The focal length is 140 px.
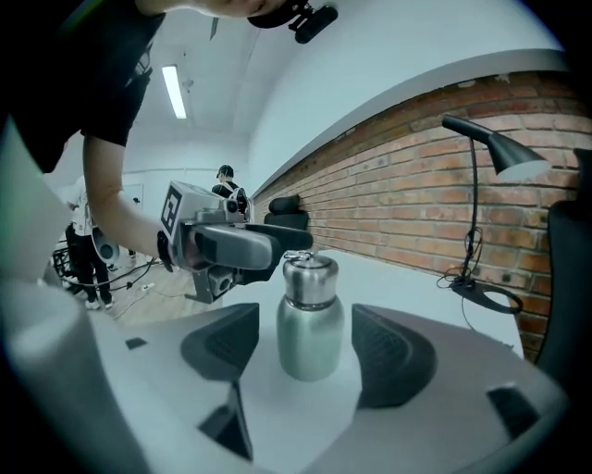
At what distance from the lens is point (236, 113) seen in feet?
7.397

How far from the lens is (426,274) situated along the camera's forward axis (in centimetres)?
39.6

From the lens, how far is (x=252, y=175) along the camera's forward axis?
2.479 meters

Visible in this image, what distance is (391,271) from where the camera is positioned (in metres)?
0.469

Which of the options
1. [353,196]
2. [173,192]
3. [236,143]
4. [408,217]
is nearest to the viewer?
[173,192]

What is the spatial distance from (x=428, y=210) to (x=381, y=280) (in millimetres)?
305

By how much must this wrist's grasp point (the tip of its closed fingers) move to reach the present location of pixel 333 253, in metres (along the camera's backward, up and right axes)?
(-0.662, -0.053, 0.185)

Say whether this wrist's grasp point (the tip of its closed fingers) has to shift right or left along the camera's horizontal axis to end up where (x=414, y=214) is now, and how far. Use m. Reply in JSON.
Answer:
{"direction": "right", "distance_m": 0.433}

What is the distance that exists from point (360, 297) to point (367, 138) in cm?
71.0

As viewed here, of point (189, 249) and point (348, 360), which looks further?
point (348, 360)

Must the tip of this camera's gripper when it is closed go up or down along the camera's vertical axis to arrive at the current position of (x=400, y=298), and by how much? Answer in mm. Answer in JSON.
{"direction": "down", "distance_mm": 122}

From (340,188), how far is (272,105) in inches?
67.75

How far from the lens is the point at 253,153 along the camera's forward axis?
2.449 meters

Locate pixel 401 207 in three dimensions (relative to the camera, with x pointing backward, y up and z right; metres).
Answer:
(-0.485, 0.105, 0.400)

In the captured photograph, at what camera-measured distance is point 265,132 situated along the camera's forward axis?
172.1cm

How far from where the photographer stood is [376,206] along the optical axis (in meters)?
0.585

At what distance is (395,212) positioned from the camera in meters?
0.510

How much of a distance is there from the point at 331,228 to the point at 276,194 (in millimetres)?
1135

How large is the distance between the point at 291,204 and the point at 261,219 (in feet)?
4.919

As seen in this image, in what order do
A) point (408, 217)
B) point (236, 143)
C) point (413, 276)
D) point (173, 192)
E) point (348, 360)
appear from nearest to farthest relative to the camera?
1. point (173, 192)
2. point (348, 360)
3. point (413, 276)
4. point (408, 217)
5. point (236, 143)

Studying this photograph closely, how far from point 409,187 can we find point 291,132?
0.974 meters

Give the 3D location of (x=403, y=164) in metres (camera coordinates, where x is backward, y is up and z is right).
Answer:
(-0.455, 0.281, 0.410)

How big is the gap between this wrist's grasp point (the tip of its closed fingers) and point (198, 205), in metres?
0.150

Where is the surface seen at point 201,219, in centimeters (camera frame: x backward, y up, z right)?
(-13.3, 1.6, -10.9)

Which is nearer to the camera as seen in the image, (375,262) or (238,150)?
(375,262)

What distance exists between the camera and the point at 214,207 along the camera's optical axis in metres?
0.165
